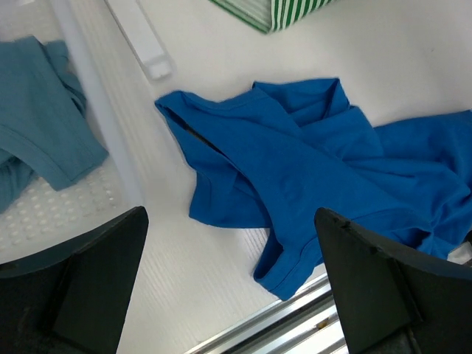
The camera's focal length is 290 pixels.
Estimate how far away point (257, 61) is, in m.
0.359
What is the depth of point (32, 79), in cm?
27.3
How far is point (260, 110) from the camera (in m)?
0.317
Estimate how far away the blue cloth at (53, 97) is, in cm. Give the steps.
Real size: about 15.1 cm
Opposite edges: (53, 42), (53, 187)
Size in pixels = 187 - 42 = 145 px
Depth = focal length * real size / size in pixels = 290 * 15.1 / 145 = 30.2 cm
